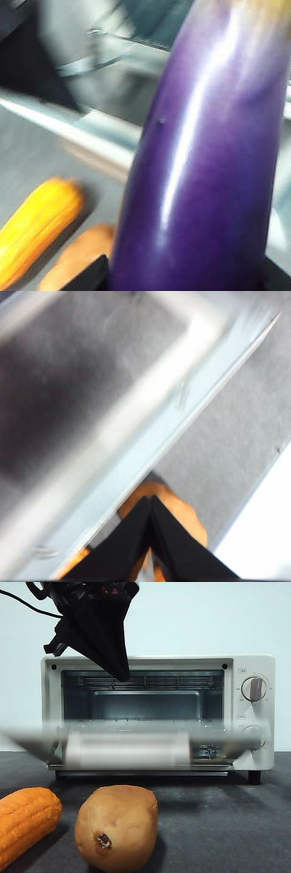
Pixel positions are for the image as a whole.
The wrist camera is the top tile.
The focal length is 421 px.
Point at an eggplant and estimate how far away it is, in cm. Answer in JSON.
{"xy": [211, 156], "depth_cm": 8.7}
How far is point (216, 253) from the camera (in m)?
0.086
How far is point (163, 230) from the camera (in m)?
0.087
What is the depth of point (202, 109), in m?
0.088
